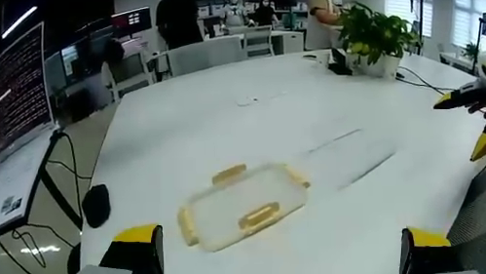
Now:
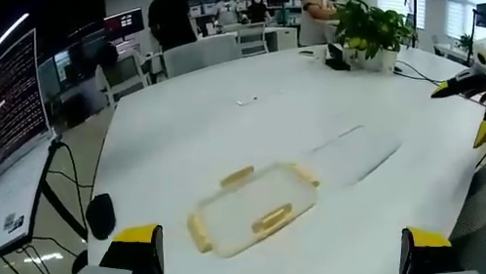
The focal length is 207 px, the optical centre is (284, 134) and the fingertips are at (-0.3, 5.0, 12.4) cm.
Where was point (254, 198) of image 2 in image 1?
[244, 196]
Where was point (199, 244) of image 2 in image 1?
[186, 237]
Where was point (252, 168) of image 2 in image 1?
[245, 166]
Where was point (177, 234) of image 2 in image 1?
[168, 227]
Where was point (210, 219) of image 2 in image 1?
[200, 215]
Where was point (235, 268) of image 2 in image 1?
[223, 263]
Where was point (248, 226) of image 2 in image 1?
[236, 222]
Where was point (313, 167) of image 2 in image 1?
[305, 168]
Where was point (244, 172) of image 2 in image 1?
[236, 169]
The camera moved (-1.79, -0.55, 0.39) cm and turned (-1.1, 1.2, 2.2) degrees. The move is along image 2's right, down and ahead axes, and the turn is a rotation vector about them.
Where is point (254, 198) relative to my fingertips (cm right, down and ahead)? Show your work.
Match in image 1: (244, 196)
Lens distortion: small
Without the rotation = (244, 196) rotated by (1.1, -1.2, -2.2) degrees = (242, 194)
Parallax in x = 242 - 254 = -12 px
Pixels from centre = 242 - 284 = -42 px
Depth = (focal length · move right - pixels from centre · move ahead) / parallax = (207 · (-1.79) - (-42) · 0.39) / (-12) = (-370.53 - (-16.38)) / (-12) = -354.15 / (-12) = 29.5 cm
Right of the camera ≈ -4.4 cm
Down from the camera ≈ 9.6 cm
From the fingertips = (right, down, depth) - fingertips = (-4.4, 9.6, 29.5) - (-0.3, 5.0, 12.4) = (-4.1, 4.6, 17.1) cm
Between the fingers? no
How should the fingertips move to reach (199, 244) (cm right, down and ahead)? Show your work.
Match in image 1: (186, 237)
Lens distortion: too large to triangulate
Depth by eye ≈ 23.1 cm
Right of the camera ≈ -11.3 cm
Down from the camera ≈ 14.7 cm
From the fingertips = (right, down, depth) - fingertips = (-11.3, 14.7, 23.1) - (-0.3, 5.0, 12.4) = (-11.0, 9.7, 10.7) cm
Between the fingers? no
